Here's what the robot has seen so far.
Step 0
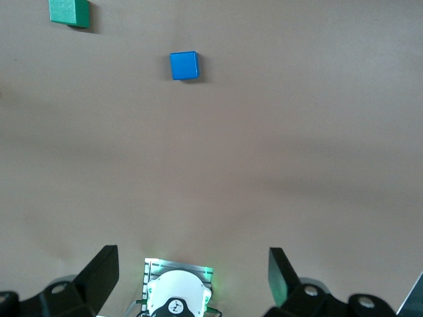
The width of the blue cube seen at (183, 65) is 0.057 meters.
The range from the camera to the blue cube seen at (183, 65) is 0.497 meters.
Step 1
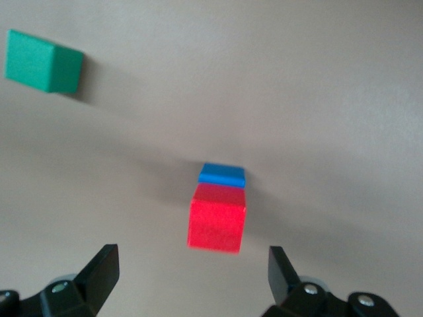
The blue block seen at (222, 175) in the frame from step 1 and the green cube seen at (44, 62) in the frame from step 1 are 0.214 meters apart.
